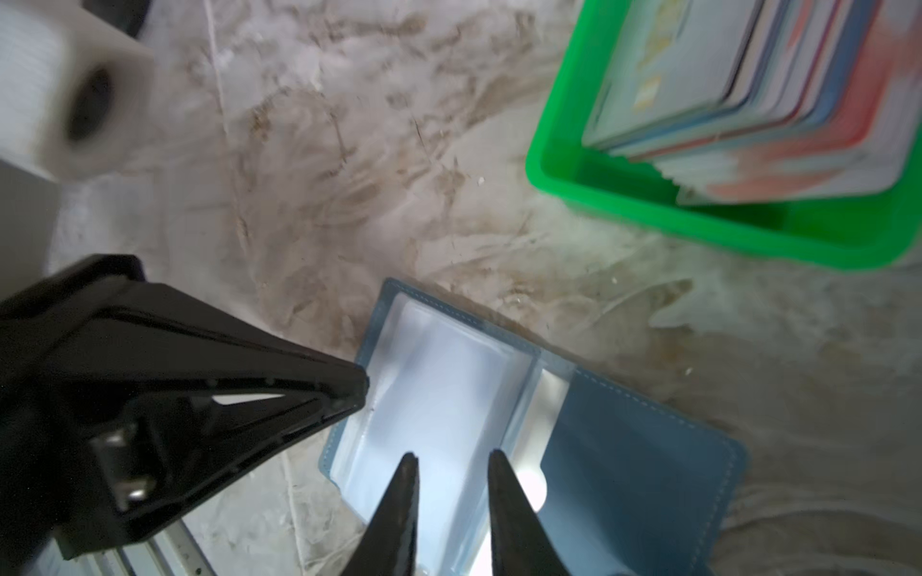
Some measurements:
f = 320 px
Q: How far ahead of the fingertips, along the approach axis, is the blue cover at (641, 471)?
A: 1.3cm.
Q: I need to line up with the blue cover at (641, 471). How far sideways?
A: Right: 6.6cm.
